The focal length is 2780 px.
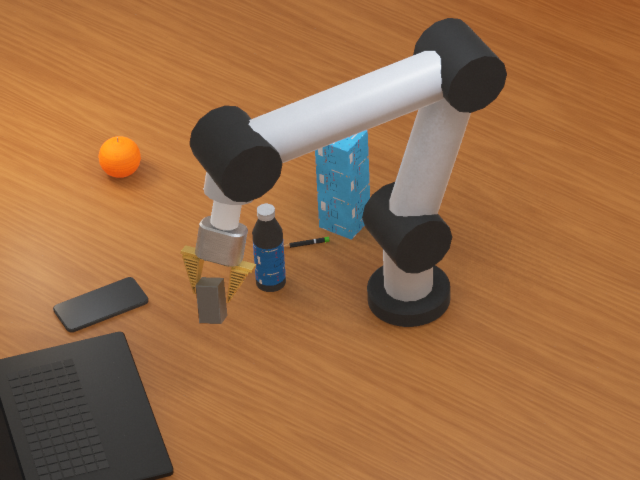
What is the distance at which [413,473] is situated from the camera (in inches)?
172.98

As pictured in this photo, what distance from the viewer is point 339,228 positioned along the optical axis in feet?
15.803

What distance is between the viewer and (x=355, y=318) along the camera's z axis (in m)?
4.668

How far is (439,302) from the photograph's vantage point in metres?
4.639

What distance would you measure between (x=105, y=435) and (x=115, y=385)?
0.115m

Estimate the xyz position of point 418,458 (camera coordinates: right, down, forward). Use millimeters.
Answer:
(157, 347, 4418)

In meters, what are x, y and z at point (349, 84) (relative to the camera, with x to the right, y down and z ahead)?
(0.046, -0.245, 4.372)

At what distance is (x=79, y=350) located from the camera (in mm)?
4620

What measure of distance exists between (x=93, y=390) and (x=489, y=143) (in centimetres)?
91.5

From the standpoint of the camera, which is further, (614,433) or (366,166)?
(366,166)

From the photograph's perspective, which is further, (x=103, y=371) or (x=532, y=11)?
(x=532, y=11)

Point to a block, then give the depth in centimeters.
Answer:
(211,300), 445.1 centimeters

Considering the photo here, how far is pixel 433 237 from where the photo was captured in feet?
14.913

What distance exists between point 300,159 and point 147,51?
44.2 cm

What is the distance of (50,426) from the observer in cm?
448.7

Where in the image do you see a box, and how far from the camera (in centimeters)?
[343,184], 474.2 centimeters

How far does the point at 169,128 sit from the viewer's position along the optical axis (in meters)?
5.069

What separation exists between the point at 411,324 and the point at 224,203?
0.459 metres
